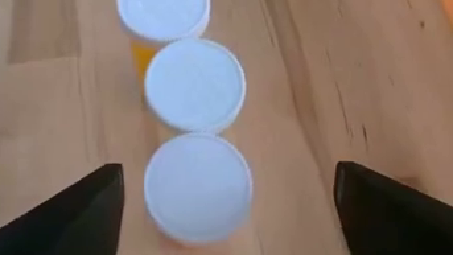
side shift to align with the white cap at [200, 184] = left by 0.01 m
